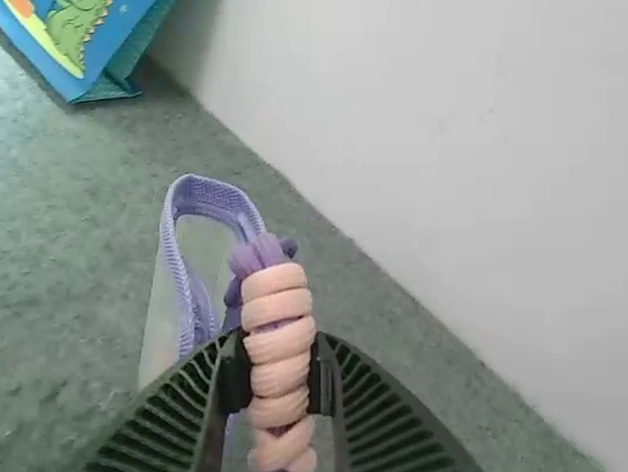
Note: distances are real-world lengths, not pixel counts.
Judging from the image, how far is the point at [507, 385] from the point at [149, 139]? 43 cm.
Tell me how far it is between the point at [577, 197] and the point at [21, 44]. 54 cm.
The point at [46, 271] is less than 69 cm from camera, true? Yes.
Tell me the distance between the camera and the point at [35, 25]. 54 cm.
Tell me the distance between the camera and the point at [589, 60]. 38 cm.
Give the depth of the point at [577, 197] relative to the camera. 42 cm.
